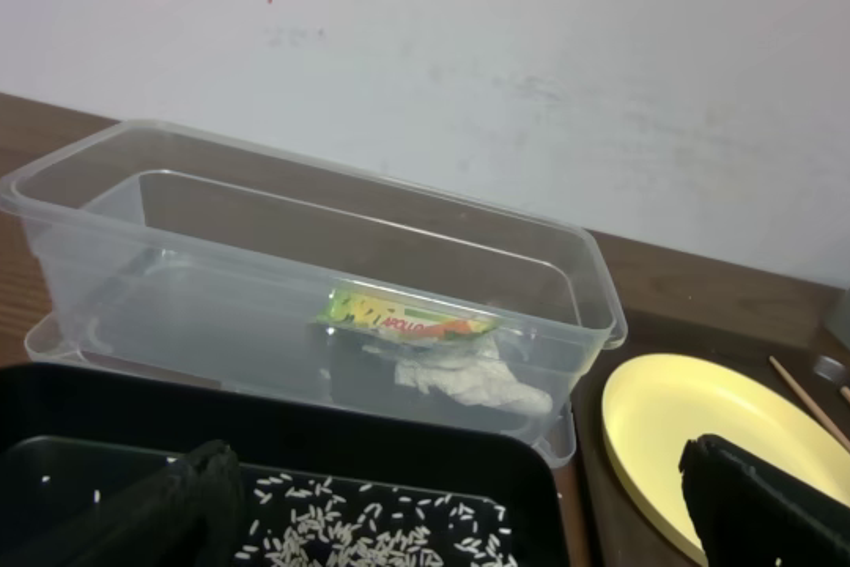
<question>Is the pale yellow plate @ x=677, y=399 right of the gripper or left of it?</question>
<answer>Right.</answer>
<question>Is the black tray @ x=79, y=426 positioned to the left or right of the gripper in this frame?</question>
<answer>Left.</answer>
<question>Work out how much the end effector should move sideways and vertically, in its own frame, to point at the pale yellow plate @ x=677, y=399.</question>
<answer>Right by 16.4 cm / down by 17.4 cm.</answer>
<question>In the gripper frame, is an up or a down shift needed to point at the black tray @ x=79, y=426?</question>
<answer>Down.</answer>
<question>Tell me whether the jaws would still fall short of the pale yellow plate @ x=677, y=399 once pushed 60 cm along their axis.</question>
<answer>No.</answer>
